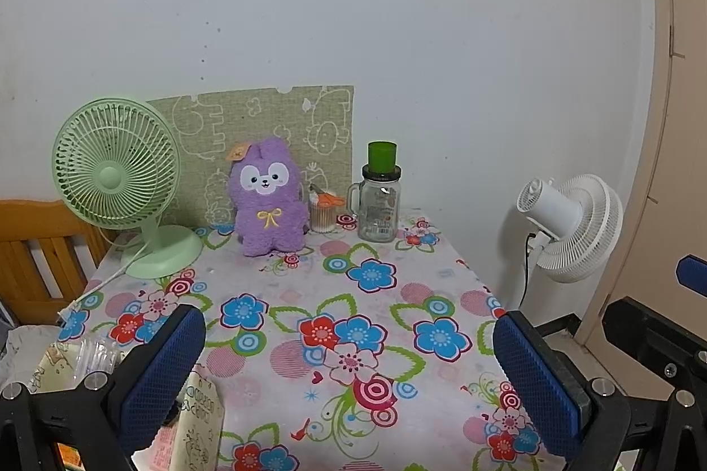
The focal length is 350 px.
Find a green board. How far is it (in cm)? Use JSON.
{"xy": [265, 130], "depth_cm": 68.0}
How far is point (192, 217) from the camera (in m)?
0.719
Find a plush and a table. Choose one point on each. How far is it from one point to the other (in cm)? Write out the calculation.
Plush: at (269, 204), depth ≈ 61.6 cm
Table: at (378, 384), depth ≈ 37.8 cm
Gap across the image ≈ 28.2 cm
Depth gap = 61.6 − 37.8 = 23.8 cm
Distance = √(gap across the image² + depth gap²) = √(28.2² + 23.8²) = 36.9 cm
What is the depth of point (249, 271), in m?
0.585
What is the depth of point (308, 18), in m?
0.600
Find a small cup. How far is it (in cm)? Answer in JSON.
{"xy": [324, 212], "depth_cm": 68.9}
